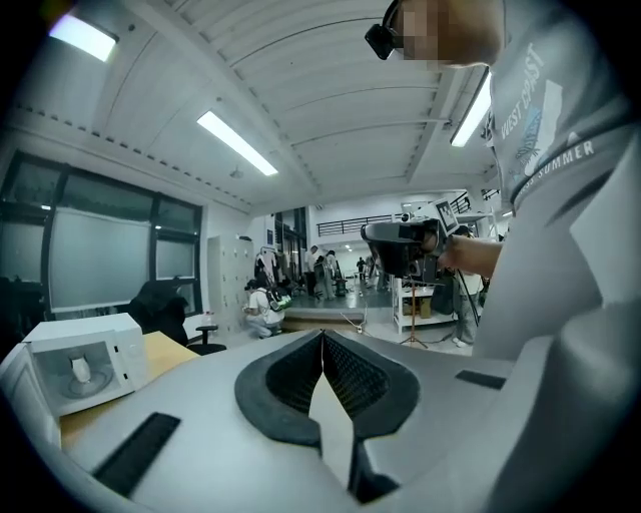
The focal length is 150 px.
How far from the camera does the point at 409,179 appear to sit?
2608 mm

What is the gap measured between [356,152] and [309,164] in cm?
81.2

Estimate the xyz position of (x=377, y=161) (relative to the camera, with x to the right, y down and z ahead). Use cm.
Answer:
(97.7, -168.1, 235.6)

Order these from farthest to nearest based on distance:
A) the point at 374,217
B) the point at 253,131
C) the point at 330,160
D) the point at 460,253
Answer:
1. the point at 374,217
2. the point at 330,160
3. the point at 253,131
4. the point at 460,253

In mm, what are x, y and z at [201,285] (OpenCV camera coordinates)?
(-2461, 601, 2577)

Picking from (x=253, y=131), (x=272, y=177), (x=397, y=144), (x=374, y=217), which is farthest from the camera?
(x=374, y=217)

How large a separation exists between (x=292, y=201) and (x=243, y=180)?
121.1 cm

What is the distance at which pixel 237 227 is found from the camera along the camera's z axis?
3456 mm

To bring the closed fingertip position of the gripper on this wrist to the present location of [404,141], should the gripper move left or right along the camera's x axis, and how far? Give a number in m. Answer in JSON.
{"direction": "right", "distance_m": 1.240}

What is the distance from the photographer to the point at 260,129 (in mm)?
1336

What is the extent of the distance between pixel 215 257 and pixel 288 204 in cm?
200.4

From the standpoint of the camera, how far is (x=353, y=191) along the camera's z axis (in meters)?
3.06

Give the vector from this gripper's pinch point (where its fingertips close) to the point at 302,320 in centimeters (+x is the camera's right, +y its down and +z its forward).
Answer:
(-41.2, 129.4, 288.2)

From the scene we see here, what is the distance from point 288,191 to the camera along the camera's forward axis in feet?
10.93

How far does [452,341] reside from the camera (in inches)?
63.12

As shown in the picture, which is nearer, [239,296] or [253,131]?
[253,131]

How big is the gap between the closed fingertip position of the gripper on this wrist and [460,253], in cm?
28.8

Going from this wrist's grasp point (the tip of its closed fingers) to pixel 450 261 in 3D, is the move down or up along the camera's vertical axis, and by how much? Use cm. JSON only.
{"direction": "up", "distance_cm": 4.3}

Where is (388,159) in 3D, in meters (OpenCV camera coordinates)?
(1.164, -1.702, 2.286)

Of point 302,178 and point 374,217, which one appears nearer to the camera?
point 302,178

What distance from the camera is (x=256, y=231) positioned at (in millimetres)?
4150

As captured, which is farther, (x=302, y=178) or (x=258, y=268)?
(x=258, y=268)

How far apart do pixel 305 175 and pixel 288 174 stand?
40.2cm

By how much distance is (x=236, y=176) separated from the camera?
1.87 metres

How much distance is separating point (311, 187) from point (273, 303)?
2.27 m

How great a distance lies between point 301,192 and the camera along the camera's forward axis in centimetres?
339.0

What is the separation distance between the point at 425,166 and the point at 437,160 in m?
0.27
